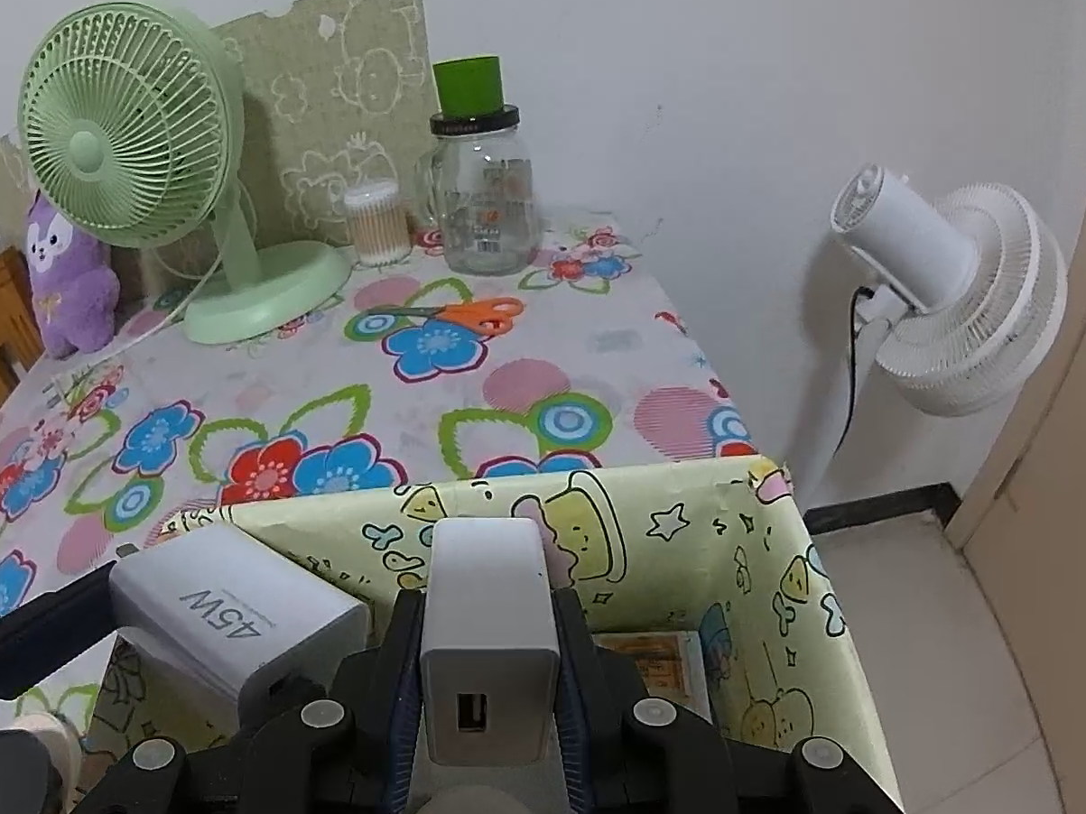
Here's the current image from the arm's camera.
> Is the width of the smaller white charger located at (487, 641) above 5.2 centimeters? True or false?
False
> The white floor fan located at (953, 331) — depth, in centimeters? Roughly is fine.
Estimated at 40 centimeters.
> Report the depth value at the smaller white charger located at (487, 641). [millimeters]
Its depth is about 97 millimeters.
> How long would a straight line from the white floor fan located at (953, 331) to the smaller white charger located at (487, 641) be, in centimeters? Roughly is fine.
~58 centimeters
